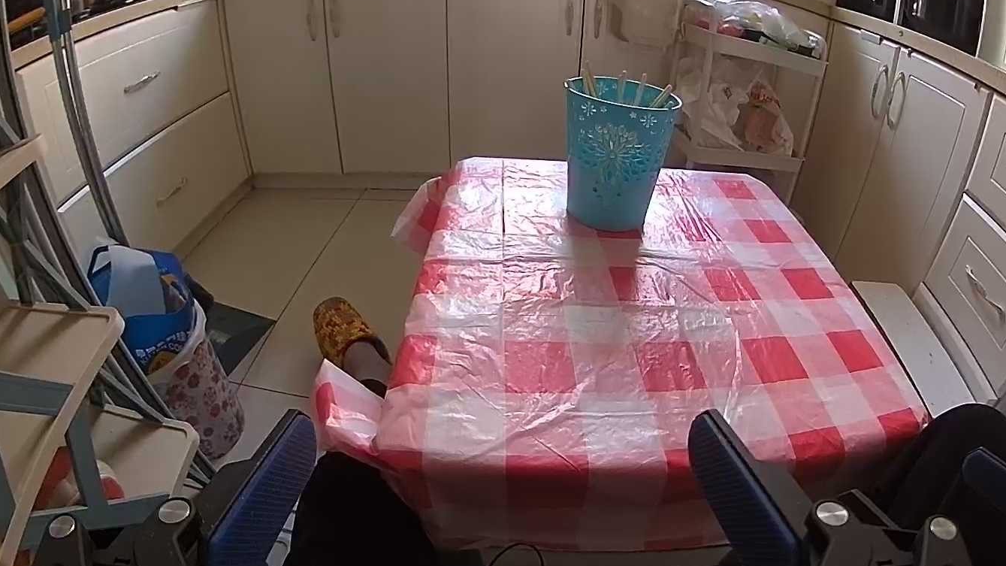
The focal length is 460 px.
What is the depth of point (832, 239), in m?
1.050
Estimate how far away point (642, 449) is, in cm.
30.1
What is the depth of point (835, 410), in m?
0.315
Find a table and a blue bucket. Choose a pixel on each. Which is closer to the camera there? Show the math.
Table: at (579, 382), depth ≈ 35.3 cm
Blue bucket: at (617, 151), depth ≈ 47.0 cm
Compare the depths: 35.3 < 47.0
Answer: table
